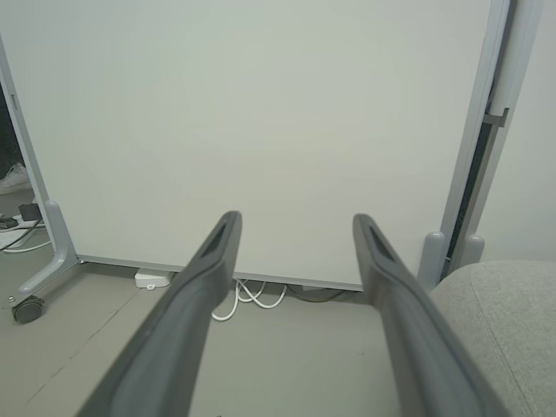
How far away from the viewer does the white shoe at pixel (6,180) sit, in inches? About 60.0 inches from the camera.
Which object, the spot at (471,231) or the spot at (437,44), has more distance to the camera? The spot at (471,231) lies farther out.
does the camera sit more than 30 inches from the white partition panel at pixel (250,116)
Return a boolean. false
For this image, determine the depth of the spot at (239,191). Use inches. Roughly 25.4 inches from the viewpoint.
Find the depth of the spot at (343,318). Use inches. Approximately 27.4 inches.
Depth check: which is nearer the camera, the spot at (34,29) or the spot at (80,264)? The nearer one is the spot at (34,29).
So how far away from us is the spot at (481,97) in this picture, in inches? 18.5 inches, roughly.
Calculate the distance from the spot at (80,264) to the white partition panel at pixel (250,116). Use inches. About 30.0 inches.
